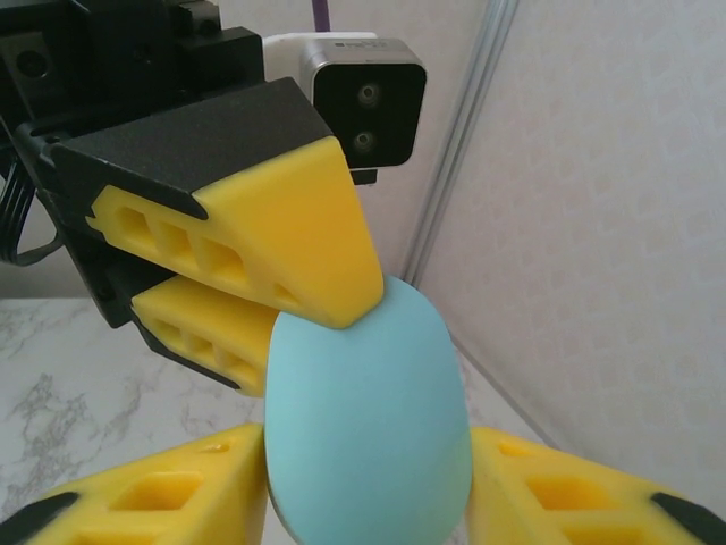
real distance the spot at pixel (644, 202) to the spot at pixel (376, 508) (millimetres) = 574
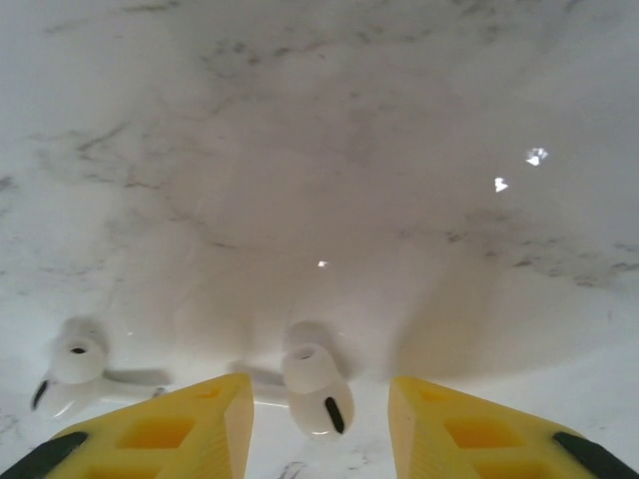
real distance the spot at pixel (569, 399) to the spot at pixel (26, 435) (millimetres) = 170
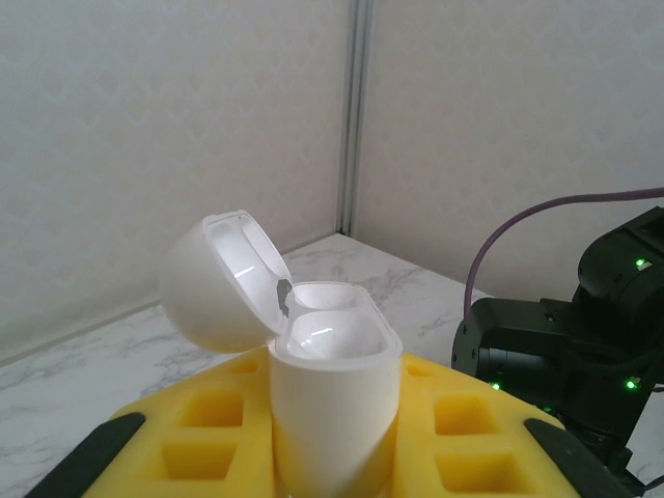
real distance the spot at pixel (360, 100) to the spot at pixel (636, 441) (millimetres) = 744
